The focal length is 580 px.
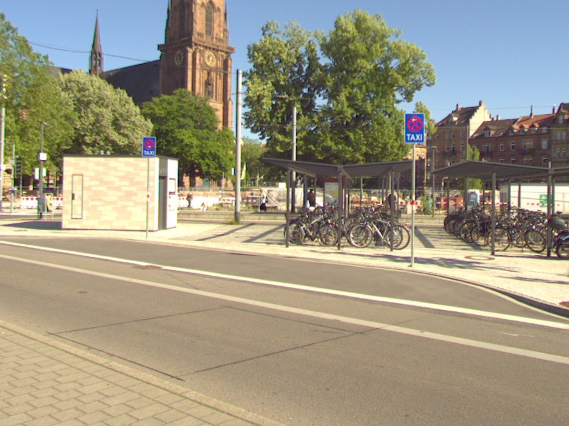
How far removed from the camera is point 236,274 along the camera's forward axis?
38.1 ft

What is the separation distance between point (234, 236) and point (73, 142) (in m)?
63.3

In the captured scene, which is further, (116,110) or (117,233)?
(116,110)

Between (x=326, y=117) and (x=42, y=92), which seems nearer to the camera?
(x=326, y=117)

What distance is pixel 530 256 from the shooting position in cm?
1617

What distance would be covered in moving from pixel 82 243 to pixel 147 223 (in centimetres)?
442

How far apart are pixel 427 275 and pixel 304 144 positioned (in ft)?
159

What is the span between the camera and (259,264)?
1279 centimetres

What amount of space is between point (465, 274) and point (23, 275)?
8353mm

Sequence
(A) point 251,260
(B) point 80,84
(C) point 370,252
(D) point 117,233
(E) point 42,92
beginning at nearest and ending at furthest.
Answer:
(A) point 251,260, (C) point 370,252, (D) point 117,233, (E) point 42,92, (B) point 80,84

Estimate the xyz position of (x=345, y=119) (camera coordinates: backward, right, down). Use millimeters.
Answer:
(-61245, 6453, -9682)

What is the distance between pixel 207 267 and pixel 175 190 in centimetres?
1268

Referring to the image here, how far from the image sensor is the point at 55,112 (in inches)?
2595

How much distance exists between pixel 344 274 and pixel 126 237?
11.0 meters

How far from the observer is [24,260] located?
13.6 meters

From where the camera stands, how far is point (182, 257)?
565 inches

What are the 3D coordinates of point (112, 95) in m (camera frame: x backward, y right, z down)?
(-74.81, -22.11, -14.75)

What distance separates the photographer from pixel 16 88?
61.7 meters

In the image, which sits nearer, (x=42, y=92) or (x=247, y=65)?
(x=247, y=65)

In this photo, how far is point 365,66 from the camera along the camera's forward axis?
182ft

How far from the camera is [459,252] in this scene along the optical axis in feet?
54.8

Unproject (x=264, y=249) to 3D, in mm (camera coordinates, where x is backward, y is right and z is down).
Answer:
(-16658, -566, 986)

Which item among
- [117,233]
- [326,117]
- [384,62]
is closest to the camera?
[117,233]
